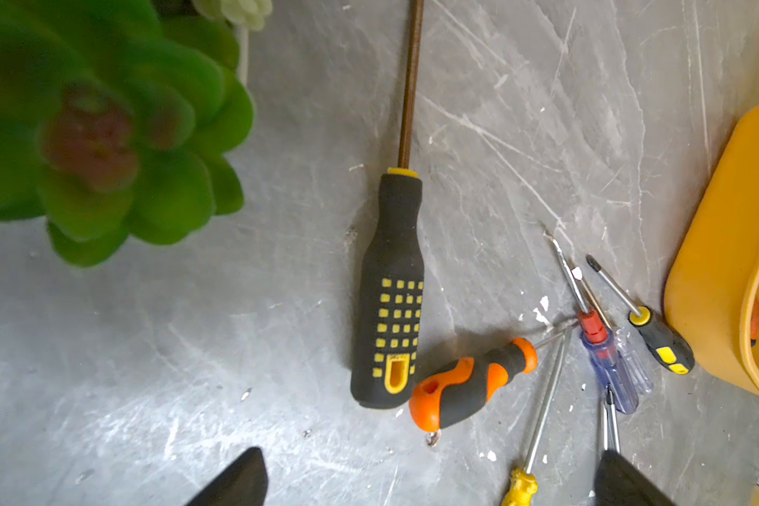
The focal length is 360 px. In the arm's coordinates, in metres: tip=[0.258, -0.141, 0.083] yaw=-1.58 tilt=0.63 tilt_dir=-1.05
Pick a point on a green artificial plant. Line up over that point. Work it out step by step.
Green artificial plant: pixel (86, 113)
Spot straight below the gripper: (330, 357)
Gap right in the image ≈ -0.061 m
Gap up in the image ≈ 0.080 m
Image right, in the arm's axes = (cos(yaw), sin(yaw)) = (cos(-1.58), sin(-1.58)) = (-0.009, -1.000)
Image up, in the arm's axes = (-sin(yaw), cos(yaw)) = (1.000, -0.009)
Move = gap right * image right + gap up * image up = -0.061 * (-0.009, -1.000) + 0.080 * (1.000, -0.009) = (0.081, 0.060) m
New position = tip + move = (0.258, -0.141) + (0.081, 0.060) = (0.339, -0.081) m
Distance to move = sqrt(0.081^2 + 0.060^2) = 0.101 m
Lined up already (within 0.02 m)? 0.101 >= 0.02, so no
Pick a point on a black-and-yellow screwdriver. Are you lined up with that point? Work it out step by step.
Black-and-yellow screwdriver: pixel (669, 347)
Spot straight below the gripper: (330, 357)
Gap right in the image ≈ 0.267 m
Gap up in the image ≈ -0.047 m (as if seen from straight overhead; perspective puts the point's pixel above the landing spot)
Image right, in the arm's axes = (cos(yaw), sin(yaw)) = (cos(-1.58), sin(-1.58)) = (-0.009, -1.000)
Image up, in the arm's axes = (-sin(yaw), cos(yaw)) = (1.000, -0.009)
Move = gap right * image right + gap up * image up = 0.267 * (-0.009, -1.000) + (-0.047) * (1.000, -0.009) = (-0.049, -0.267) m
New position = tip + move = (0.258, -0.141) + (-0.049, -0.267) = (0.209, -0.408) m
Distance to move = sqrt((-0.049)^2 + (-0.267)^2) = 0.271 m
Lined up (within 0.02 m)? 0.271 >= 0.02, so no
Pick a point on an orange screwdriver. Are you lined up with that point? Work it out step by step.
Orange screwdriver: pixel (453, 394)
Spot straight below the gripper: (330, 357)
Gap right in the image ≈ 0.049 m
Gap up in the image ≈ -0.020 m
Image right, in the arm's axes = (cos(yaw), sin(yaw)) = (cos(-1.58), sin(-1.58)) = (-0.009, -1.000)
Image up, in the arm's axes = (-sin(yaw), cos(yaw)) = (1.000, -0.009)
Move = gap right * image right + gap up * image up = 0.049 * (-0.009, -1.000) + (-0.020) * (1.000, -0.009) = (-0.020, -0.049) m
New position = tip + move = (0.258, -0.141) + (-0.020, -0.049) = (0.238, -0.190) m
Distance to move = sqrt((-0.020)^2 + (-0.049)^2) = 0.053 m
Lined up (within 0.02 m)? 0.053 >= 0.02, so no
